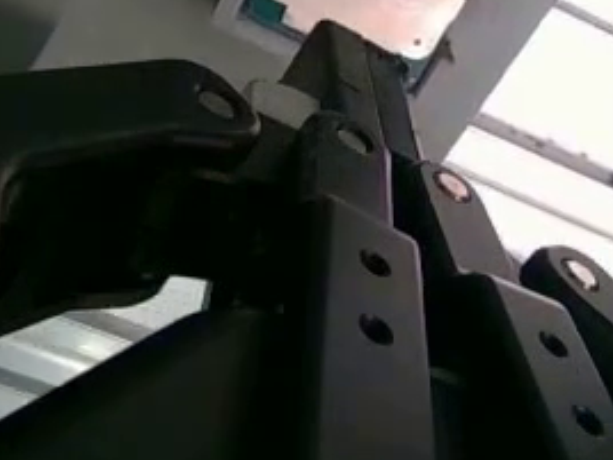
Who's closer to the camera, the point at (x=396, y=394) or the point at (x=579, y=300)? The point at (x=396, y=394).
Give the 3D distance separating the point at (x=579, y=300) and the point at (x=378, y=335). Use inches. About 1.5 inches.
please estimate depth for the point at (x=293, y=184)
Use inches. About 4.5 inches.
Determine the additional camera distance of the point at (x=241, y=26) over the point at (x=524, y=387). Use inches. About 4.8 inches.
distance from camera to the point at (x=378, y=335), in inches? About 3.5 inches.
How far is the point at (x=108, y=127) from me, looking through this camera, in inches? About 4.0 inches.
